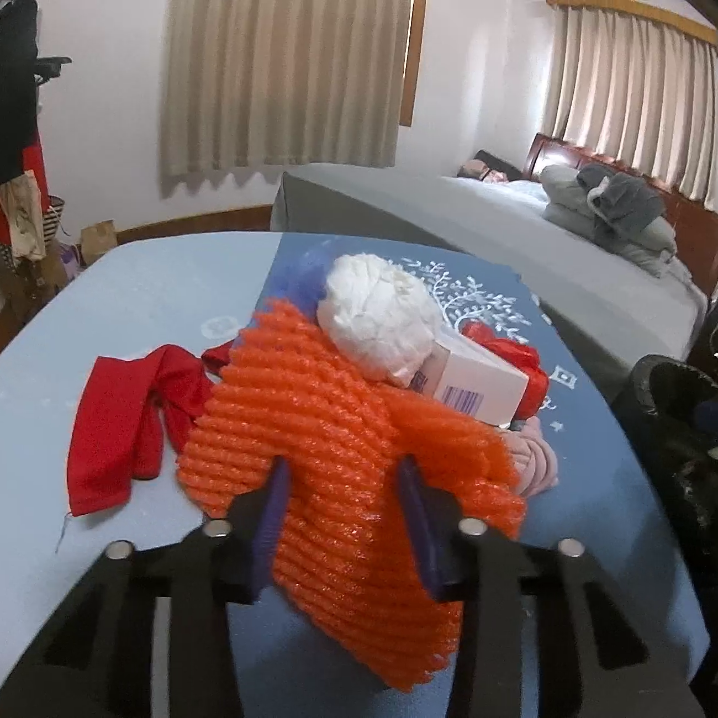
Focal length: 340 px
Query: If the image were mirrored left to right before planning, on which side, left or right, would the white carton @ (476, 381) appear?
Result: Left
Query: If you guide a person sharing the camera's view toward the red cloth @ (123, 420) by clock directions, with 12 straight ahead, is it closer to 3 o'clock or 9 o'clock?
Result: 9 o'clock
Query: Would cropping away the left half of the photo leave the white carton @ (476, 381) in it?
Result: Yes
